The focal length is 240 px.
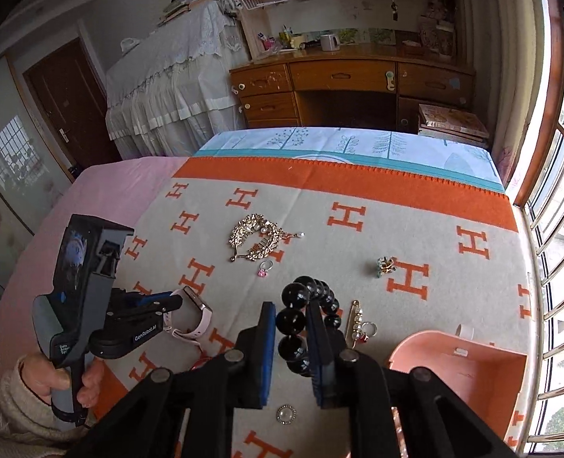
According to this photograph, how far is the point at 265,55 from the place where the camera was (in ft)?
3.86

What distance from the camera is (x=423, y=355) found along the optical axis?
0.557 feet

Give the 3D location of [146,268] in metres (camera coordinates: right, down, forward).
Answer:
(-0.219, 0.060, 0.344)

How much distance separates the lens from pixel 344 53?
34.36 inches

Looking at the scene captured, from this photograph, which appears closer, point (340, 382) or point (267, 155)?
point (340, 382)

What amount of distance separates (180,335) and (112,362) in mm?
139

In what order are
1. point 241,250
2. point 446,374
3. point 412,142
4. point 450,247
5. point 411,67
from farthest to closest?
point 411,67 > point 412,142 > point 241,250 > point 450,247 > point 446,374

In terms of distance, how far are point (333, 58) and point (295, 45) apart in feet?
1.60

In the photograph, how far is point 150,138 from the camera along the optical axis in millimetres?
1566

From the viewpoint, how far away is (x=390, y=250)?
10.37 inches

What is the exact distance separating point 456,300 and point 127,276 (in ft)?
1.54

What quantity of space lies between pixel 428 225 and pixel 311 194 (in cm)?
17.4

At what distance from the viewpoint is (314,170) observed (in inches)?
15.52

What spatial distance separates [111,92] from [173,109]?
3.521 ft

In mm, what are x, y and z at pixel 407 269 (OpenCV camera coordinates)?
(139, 44, 241)

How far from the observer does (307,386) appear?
0.19m

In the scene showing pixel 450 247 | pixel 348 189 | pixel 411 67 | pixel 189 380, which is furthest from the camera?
pixel 411 67

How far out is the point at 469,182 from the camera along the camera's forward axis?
30.3 centimetres

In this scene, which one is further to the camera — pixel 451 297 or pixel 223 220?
pixel 223 220

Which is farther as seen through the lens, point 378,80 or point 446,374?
point 378,80

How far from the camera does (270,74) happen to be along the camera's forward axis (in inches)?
40.51

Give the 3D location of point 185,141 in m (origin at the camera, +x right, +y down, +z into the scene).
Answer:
(-0.660, -0.604, 1.488)

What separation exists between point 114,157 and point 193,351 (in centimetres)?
277.5
